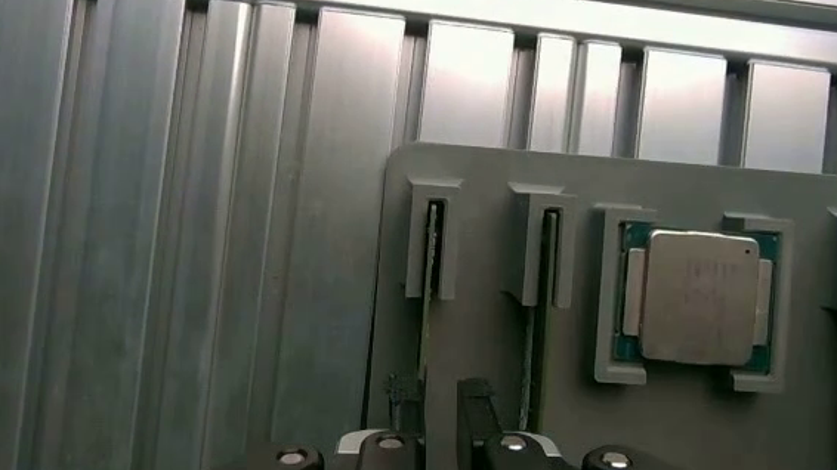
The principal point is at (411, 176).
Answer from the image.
Give the square silver processor's coordinates in the camera frame, in centimetres, with axes x right, y down, z forward. Answer: (9.4, 3.9, 18.9)
